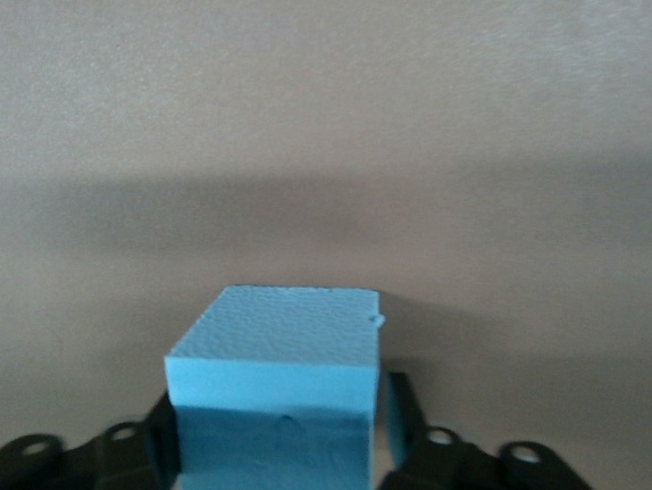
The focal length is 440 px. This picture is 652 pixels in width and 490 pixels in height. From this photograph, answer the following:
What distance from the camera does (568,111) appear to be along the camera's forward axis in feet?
0.44

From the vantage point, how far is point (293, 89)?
144mm

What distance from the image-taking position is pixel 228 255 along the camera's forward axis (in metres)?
0.16

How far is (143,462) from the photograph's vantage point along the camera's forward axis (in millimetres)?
95

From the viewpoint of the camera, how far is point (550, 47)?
0.13 m

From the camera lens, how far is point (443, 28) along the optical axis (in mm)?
134

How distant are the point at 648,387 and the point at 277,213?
142mm

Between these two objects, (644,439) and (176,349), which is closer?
(176,349)

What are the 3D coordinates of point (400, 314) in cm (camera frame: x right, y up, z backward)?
(2.7, -2.5, -15.9)

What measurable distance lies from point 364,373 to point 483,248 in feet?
0.21

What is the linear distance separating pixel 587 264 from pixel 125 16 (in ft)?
0.57

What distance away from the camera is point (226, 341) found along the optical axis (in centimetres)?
12.6

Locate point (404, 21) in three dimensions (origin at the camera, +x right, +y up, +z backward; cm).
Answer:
(2.4, 6.9, -13.5)

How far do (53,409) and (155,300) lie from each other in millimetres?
77

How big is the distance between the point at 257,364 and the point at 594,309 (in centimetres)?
11.4

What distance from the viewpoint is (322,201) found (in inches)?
5.98

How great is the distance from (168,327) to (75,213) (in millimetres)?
57

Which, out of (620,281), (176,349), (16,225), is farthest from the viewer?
(16,225)

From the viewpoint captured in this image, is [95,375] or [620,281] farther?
[95,375]

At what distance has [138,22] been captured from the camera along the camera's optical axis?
0.477 feet

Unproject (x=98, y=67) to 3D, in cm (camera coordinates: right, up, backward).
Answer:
(-8.0, 6.2, -15.1)

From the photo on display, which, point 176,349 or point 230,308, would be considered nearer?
point 176,349

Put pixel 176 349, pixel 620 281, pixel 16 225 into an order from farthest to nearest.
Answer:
1. pixel 16 225
2. pixel 620 281
3. pixel 176 349
